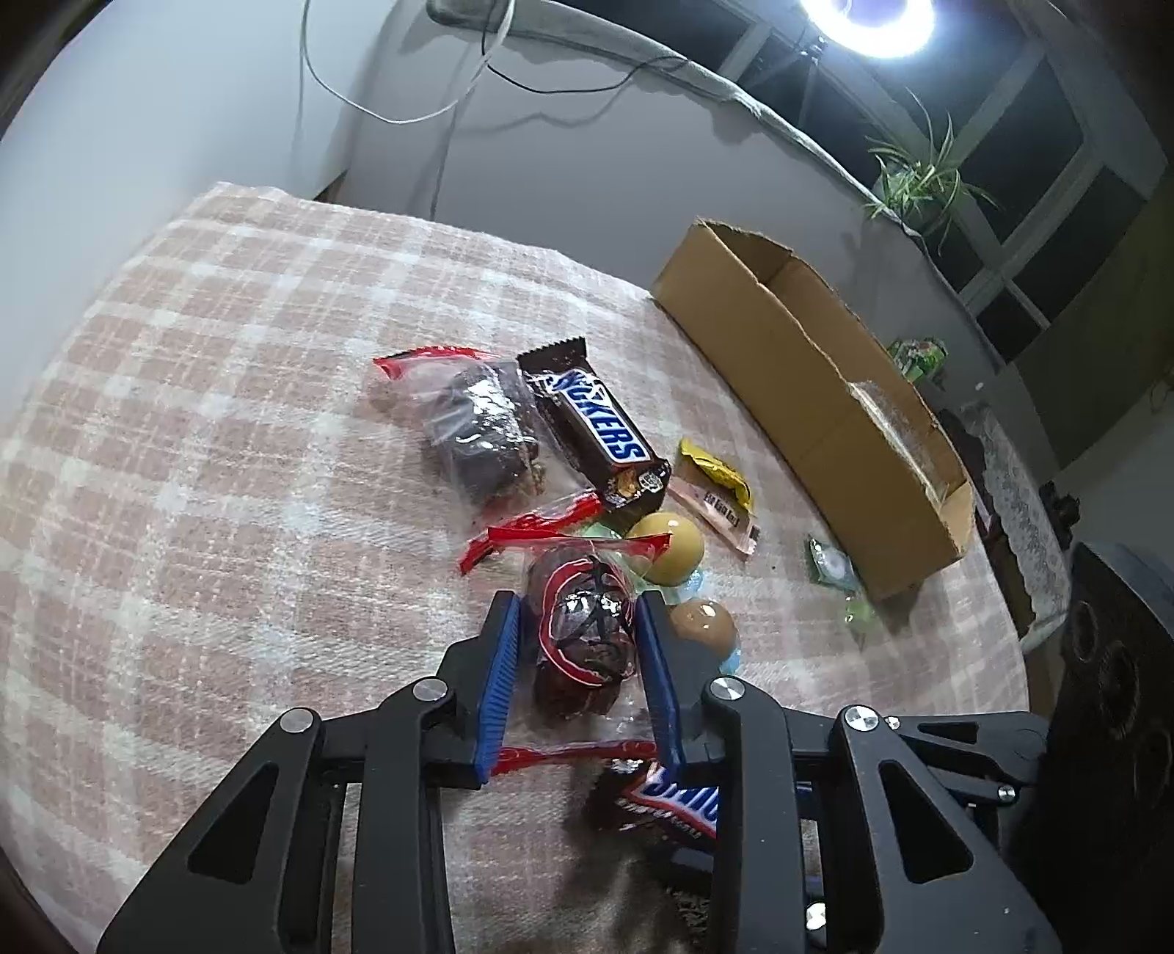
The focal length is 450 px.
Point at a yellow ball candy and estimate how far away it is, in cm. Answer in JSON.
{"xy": [679, 561], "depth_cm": 15.2}
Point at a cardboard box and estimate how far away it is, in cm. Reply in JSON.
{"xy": [776, 332], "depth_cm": 21.7}
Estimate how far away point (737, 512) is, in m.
0.193
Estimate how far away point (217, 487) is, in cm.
10.6
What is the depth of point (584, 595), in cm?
10.6
